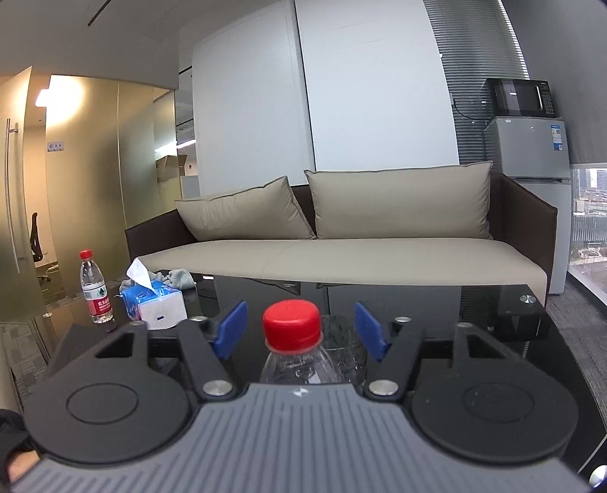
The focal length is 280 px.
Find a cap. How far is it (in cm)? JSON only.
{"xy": [291, 322], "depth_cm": 12.3}
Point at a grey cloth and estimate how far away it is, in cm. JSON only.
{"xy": [180, 280], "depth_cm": 82.7}
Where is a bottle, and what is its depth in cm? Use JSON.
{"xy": [91, 278], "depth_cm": 57.3}
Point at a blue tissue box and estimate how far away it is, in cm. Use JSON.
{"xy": [161, 308], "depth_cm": 54.6}
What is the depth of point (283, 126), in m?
1.914
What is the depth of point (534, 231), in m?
0.805
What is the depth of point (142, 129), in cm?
311.1
